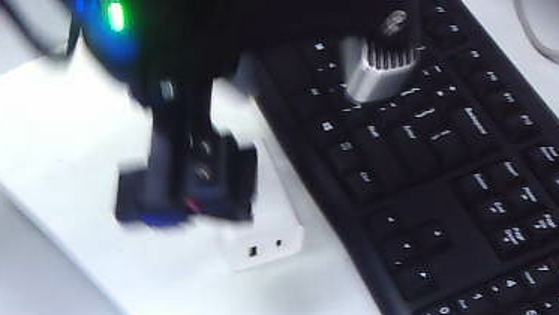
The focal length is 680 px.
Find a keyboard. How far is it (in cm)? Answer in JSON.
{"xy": [537, 311], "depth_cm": 35.5}
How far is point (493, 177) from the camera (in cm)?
39.3
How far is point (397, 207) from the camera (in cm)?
39.3
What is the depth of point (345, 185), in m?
0.41
